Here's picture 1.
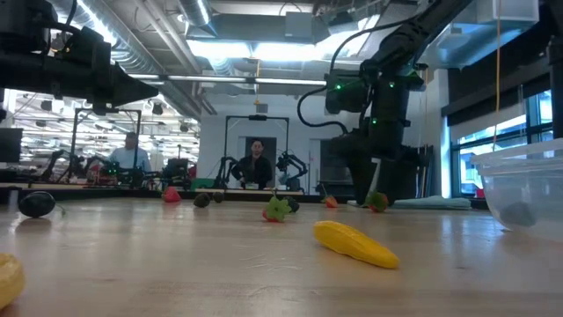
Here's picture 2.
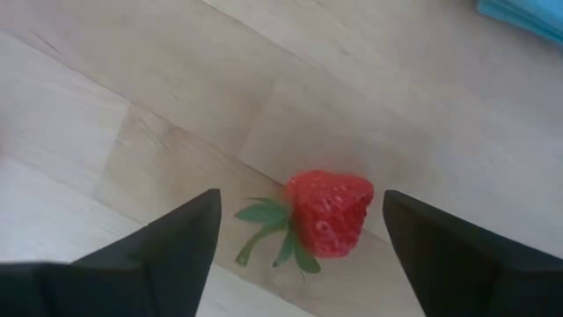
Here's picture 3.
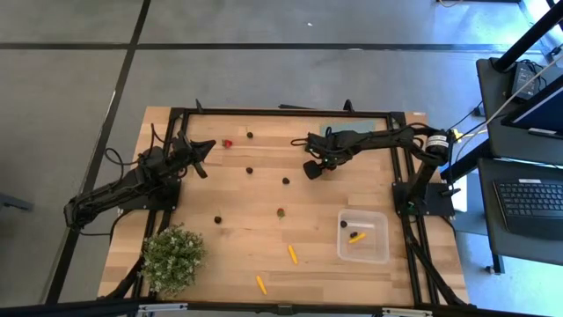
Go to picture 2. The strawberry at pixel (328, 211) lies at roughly 0.099 metres from the camera.
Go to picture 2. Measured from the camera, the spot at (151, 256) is 0.061 metres away.
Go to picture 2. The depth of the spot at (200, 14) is 0.106 metres.
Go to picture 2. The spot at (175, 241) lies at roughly 0.070 metres from the camera.
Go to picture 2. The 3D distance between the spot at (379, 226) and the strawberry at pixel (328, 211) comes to 0.034 metres.
